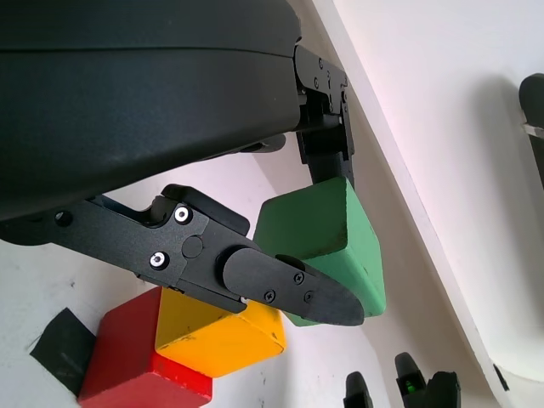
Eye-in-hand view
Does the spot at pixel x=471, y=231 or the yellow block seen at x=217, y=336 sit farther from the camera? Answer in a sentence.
Between the spot at pixel x=471, y=231 and the yellow block seen at x=217, y=336, the one lying at greater depth is the spot at pixel x=471, y=231.
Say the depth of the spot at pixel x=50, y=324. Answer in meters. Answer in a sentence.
In this image, the depth of the spot at pixel x=50, y=324 is roughly 0.161 meters.
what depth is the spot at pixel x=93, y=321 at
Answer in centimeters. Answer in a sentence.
From the lens, the spot at pixel x=93, y=321 is about 18.3 centimeters away.
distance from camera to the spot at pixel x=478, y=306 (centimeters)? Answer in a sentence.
The spot at pixel x=478, y=306 appears at a camera distance of 92.2 centimeters.
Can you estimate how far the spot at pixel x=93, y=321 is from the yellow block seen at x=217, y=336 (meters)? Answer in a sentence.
The yellow block seen at x=217, y=336 and the spot at pixel x=93, y=321 are 0.082 meters apart.
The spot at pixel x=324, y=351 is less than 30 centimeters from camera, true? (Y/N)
N.
